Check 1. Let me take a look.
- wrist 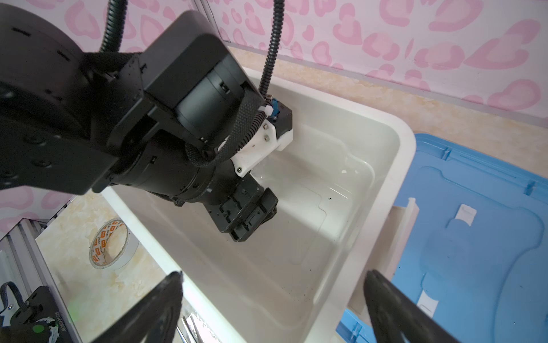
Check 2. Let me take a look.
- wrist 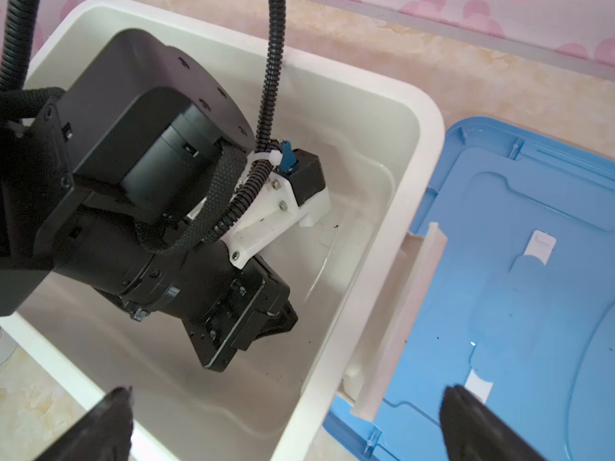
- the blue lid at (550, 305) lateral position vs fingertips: 23.8 centimeters to the right
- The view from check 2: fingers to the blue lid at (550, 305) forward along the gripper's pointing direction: 16.0 centimeters
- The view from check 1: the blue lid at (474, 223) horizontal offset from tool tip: 29.5 centimeters to the right
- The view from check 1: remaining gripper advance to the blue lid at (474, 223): 15.2 centimeters
